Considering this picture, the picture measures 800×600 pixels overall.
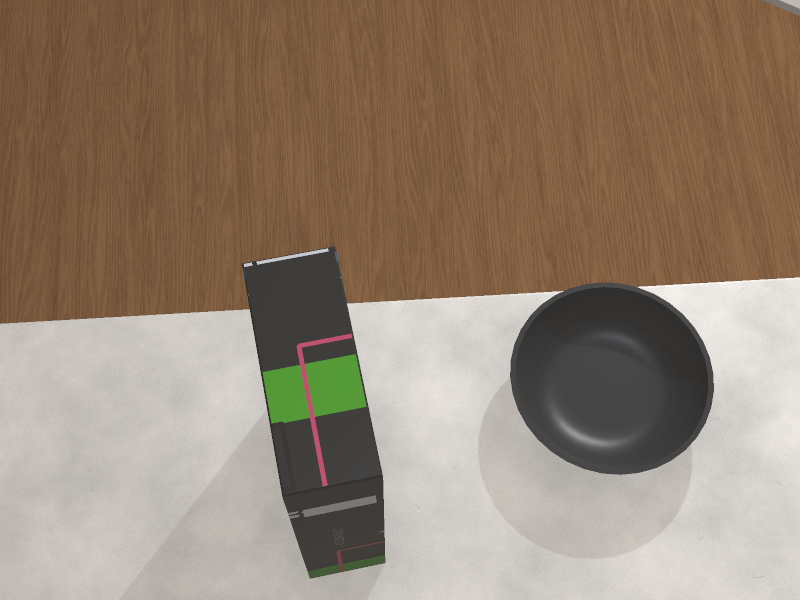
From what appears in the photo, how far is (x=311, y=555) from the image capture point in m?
0.59

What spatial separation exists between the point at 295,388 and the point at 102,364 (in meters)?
0.23

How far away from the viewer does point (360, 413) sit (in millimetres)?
498

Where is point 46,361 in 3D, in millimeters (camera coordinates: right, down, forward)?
(-200, 35, 694)

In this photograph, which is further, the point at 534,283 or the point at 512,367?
the point at 534,283

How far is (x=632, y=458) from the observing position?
66.0 centimetres

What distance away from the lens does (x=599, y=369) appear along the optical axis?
2.264 ft

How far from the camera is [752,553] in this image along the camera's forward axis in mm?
654

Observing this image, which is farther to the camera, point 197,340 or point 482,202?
point 482,202

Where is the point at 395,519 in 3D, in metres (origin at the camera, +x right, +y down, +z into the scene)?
(-0.002, 0.118, 0.660)

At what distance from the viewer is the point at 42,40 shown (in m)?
1.77

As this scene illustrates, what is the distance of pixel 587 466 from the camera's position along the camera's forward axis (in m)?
0.65

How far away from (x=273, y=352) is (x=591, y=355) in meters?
0.24

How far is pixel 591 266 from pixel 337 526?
113.0 centimetres

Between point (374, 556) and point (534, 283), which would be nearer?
point (374, 556)

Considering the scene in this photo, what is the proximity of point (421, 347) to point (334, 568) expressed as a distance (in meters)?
0.14

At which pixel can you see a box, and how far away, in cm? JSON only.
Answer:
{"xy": [317, 410], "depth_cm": 49.8}

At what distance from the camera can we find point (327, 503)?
50.9 cm
